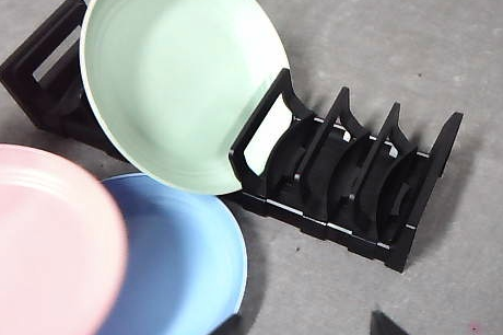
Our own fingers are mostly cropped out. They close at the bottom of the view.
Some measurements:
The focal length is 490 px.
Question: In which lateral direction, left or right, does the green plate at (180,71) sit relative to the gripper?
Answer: left

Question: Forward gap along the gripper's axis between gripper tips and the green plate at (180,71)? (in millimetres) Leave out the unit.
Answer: 353

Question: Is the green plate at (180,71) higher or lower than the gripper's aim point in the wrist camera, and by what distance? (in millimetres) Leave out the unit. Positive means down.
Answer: -28

